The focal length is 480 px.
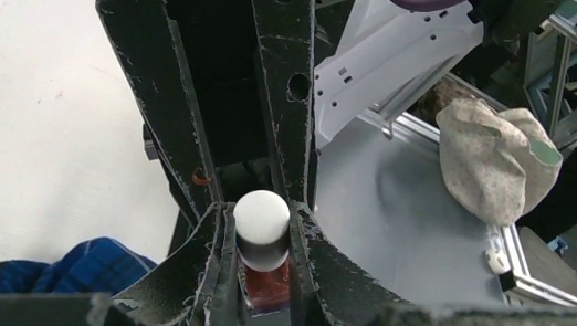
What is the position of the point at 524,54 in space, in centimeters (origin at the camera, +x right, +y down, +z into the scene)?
(131.9, -60.7, 271.2)

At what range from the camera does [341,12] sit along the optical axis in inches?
11.30

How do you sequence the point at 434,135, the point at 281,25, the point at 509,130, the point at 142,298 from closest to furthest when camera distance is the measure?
the point at 142,298 < the point at 281,25 < the point at 509,130 < the point at 434,135

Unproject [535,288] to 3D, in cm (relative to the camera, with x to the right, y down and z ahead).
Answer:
(38.9, 19.8, 76.9)

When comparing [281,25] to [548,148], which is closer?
[281,25]

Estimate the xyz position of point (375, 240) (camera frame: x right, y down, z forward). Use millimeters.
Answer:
(118, 106, 668)

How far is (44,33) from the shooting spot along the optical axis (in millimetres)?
566

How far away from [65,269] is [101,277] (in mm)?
31

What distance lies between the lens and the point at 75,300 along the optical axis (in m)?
0.034

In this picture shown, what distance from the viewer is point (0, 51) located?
51.9cm

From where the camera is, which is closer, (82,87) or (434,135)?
(82,87)

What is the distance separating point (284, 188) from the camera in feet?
0.566

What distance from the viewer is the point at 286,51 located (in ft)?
0.539

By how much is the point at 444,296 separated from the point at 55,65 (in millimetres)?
589

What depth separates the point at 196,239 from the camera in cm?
10.7

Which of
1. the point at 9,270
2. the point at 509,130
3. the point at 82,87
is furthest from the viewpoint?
the point at 509,130

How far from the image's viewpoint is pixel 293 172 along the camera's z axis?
0.173 m

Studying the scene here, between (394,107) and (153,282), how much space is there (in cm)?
77.2

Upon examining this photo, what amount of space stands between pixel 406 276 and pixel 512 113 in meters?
0.319

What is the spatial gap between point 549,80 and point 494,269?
7.061 feet

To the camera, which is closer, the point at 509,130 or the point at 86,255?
the point at 86,255

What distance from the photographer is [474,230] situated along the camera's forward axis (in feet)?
2.641

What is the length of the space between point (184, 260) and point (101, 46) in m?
0.576
